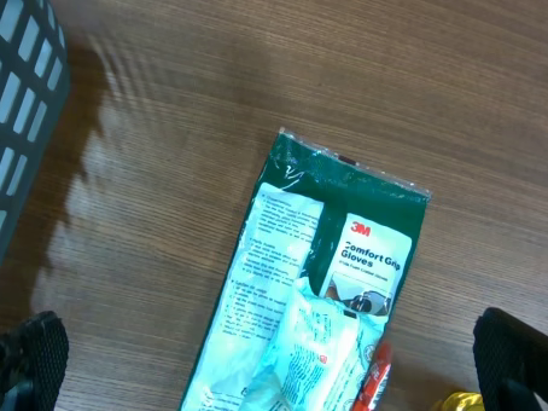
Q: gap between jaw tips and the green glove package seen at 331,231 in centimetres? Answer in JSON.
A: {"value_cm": 21.1}
